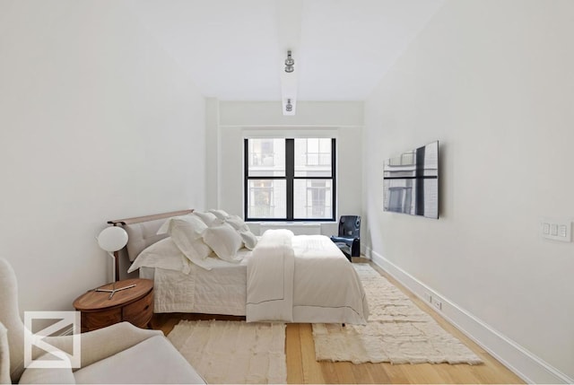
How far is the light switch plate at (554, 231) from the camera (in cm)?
157.6
